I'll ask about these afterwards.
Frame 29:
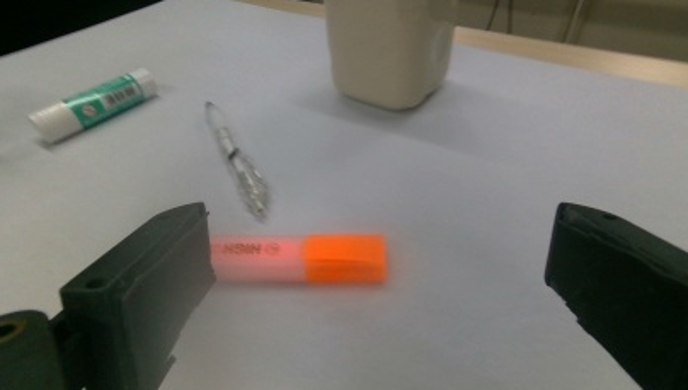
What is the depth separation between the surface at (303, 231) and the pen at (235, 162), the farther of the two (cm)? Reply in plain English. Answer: Just about 4.0 cm.
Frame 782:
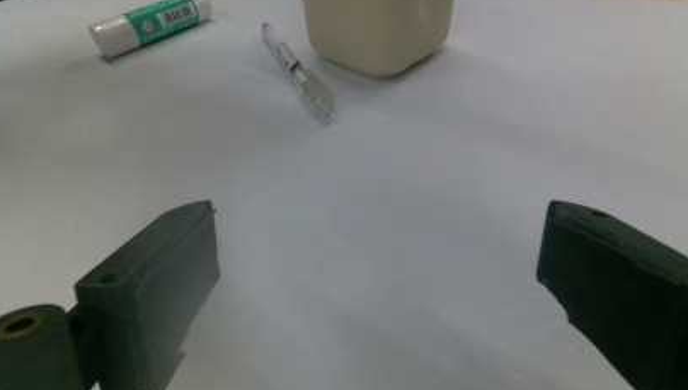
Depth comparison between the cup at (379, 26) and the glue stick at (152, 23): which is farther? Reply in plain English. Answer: Farther: the glue stick
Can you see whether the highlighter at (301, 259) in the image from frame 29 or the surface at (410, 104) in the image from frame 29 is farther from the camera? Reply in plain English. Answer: The surface at (410, 104) in the image from frame 29 lies farther out.
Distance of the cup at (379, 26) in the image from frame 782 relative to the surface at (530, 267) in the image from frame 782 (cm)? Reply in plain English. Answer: Around 15.2 cm.
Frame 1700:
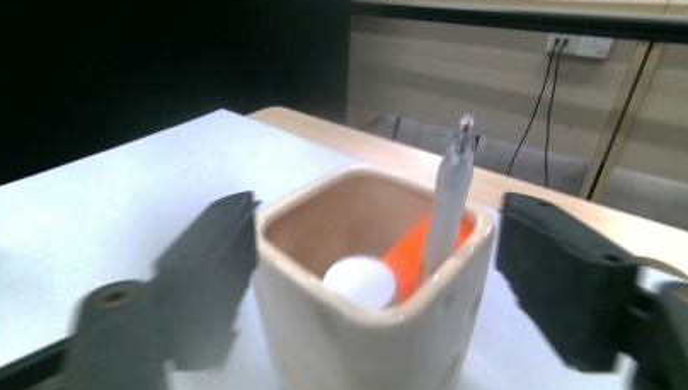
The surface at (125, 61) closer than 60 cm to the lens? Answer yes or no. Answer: No.
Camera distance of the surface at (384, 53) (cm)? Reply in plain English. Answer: Depth: 157.2 cm.
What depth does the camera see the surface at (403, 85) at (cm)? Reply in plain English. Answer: The depth is 158.5 cm.
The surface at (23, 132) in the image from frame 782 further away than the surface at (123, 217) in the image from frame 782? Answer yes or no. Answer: Yes.
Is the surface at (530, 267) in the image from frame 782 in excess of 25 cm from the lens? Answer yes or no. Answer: No.
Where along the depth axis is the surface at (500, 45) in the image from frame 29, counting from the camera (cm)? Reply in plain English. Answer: Approximately 42.3 cm.
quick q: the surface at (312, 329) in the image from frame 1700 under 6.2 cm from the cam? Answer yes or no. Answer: No.
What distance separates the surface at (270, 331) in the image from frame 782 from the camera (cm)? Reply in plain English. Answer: Maybe 13.3 cm.
